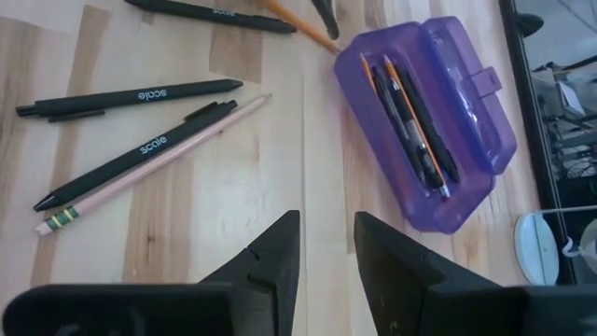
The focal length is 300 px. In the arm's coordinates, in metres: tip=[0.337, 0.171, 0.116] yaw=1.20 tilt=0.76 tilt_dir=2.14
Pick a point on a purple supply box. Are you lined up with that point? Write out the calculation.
Purple supply box: at (429, 121)
Spot straight below the gripper: (223, 231)
Offset right in the picture ≈ 0.242 m
Offset up in the picture ≈ 0.135 m
Picture right, in the arm's axes = (cos(yaw), sin(yaw)) = (cos(1.20), sin(1.20)) = (0.362, 0.932)
Picture up, in the arm's axes = (-sin(yaw), cos(yaw)) = (-0.932, 0.362)
Move = offset right × picture right + offset up × picture up = 0.242 × (0.362, 0.932) + 0.135 × (-0.932, 0.362) = (-0.038, 0.274) m
Goal = tip + move = (0.337, 0.171) + (-0.038, 0.274) = (0.299, 0.445) m
Length of the move = √((-0.038)² + 0.274²) = 0.277 m
Lined up (within 0.02 m)? 0.277 ≥ 0.02, so no
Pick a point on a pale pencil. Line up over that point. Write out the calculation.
Pale pencil: at (159, 163)
Spot straight below the gripper: (223, 231)
Offset right in the picture ≈ -0.049 m
Offset up in the picture ≈ 0.044 m
Picture right, in the arm's axes = (cos(yaw), sin(yaw)) = (cos(1.20), sin(1.20)) = (0.362, 0.932)
Picture up, in the arm's axes = (-sin(yaw), cos(yaw)) = (-0.932, 0.362)
Move = offset right × picture right + offset up × picture up = -0.049 × (0.362, 0.932) + 0.044 × (-0.932, 0.362) = (-0.059, -0.030) m
Goal = tip + move = (0.337, 0.171) + (-0.059, -0.030) = (0.278, 0.141) m
Length of the move = √((-0.059)² + (-0.030)²) = 0.066 m
Already lined up (within 0.02 m)? 0.066 ≥ 0.02, so no
